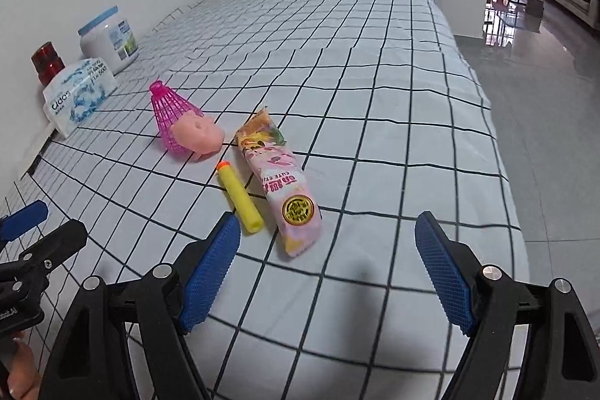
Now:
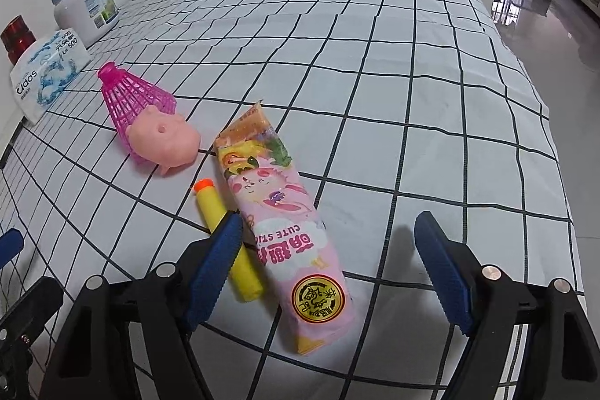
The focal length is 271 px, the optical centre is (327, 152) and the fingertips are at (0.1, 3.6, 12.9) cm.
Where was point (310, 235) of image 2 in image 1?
[295, 176]
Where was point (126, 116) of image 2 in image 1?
[169, 119]
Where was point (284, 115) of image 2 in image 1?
[282, 119]
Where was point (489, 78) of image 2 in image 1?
[435, 83]
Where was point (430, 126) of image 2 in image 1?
[383, 119]
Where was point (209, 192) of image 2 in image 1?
[227, 169]
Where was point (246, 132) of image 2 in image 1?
[256, 127]
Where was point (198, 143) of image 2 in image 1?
[223, 139]
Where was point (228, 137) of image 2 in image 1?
[244, 131]
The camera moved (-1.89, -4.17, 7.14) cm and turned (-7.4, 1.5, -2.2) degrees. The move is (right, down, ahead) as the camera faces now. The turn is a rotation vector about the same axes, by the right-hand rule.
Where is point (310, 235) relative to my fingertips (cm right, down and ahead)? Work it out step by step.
Same point in image 1: (295, 176)
Lens distortion: small
Without the rotation = (295, 176) rotated by (7.4, -1.5, 2.2) degrees = (288, 140)
Parallax in y = 140 − 235 = -95 px
Pixels from centre = 140 − 152 = -12 px
Depth = (focal length × move down − pixels from centre × move ahead) ÷ parallax = (271 × (-4.17) − (-12) × 7.14) ÷ (-95) = (-1130.07 − (-85.68)) ÷ (-95) = -1044.39 ÷ (-95) = 11.0 cm
Right of the camera ≈ -0.7 cm
Down from the camera ≈ 3.5 cm
From the fingertips = (right, down, depth) − fingertips = (-0.7, 3.5, 11.0) − (0.1, 3.6, 12.9) = (-0.8, -0.1, -1.9) cm
Between the fingers? yes
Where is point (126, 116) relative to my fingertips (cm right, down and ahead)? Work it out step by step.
Same point in image 1: (169, 119)
Lens distortion: significant, but it mostly cancels in the depth
Without the rotation = (169, 119) rotated by (7.4, -1.5, 2.2) degrees = (157, 75)
Parallax in y = 75 − 116 = -41 px
Pixels from centre = 75 − 152 = -77 px
Depth = (focal length × move down − pixels from centre × move ahead) ÷ parallax = (271 × (-4.17) − (-77) × 7.14) ÷ (-41) = (-1130.07 − (-549.78)) ÷ (-41) = -580.29 ÷ (-41) = 14.2 cm
Right of the camera ≈ -13.3 cm
Down from the camera ≈ -2.3 cm
From the fingertips = (right, down, depth) − fingertips = (-13.3, -2.3, 14.2) − (0.1, 3.6, 12.9) = (-13.4, -5.9, 1.3) cm
Between the fingers? no
